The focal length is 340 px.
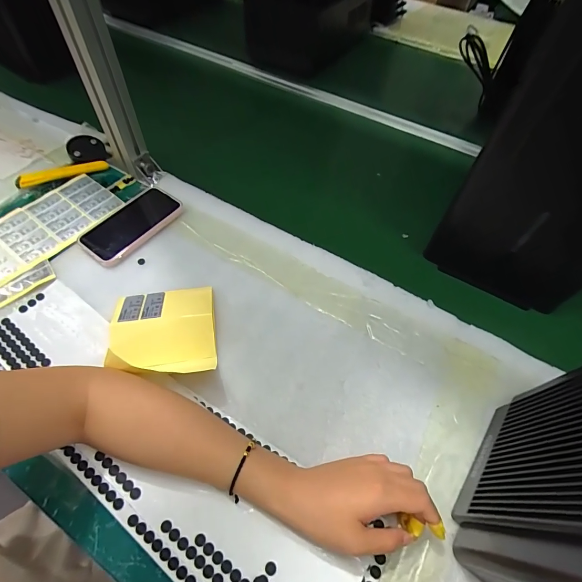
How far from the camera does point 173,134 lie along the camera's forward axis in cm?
124.0

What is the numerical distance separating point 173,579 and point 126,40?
4.138ft

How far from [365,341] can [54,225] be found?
0.50 metres

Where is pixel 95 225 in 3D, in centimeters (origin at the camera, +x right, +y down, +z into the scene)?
(-30.0, -10.0, 52.0)

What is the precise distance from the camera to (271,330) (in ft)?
1.43

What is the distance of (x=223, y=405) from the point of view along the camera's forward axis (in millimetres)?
388

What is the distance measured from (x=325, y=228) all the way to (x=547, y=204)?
2.771 feet

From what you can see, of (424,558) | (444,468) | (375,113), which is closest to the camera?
(424,558)

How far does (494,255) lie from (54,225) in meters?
0.64

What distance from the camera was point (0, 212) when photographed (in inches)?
21.10

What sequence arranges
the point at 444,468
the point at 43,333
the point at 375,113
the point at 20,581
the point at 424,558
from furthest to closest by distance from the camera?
the point at 375,113 > the point at 43,333 > the point at 444,468 > the point at 424,558 > the point at 20,581

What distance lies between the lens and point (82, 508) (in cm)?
33.3

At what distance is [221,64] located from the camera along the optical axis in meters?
0.91

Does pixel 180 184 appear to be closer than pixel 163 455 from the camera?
No

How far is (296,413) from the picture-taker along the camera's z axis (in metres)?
0.39

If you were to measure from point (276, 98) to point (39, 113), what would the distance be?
49.8 cm

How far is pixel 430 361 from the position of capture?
1.375ft

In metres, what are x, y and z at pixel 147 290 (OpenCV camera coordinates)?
(-0.199, -0.001, 0.472)

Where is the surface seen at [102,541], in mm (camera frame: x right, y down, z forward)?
(-178, 237, 321)

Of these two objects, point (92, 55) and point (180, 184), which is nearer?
point (92, 55)

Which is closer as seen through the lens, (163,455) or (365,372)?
(163,455)

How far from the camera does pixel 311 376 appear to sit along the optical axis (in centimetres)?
41.0

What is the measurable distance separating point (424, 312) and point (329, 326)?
12.8 centimetres
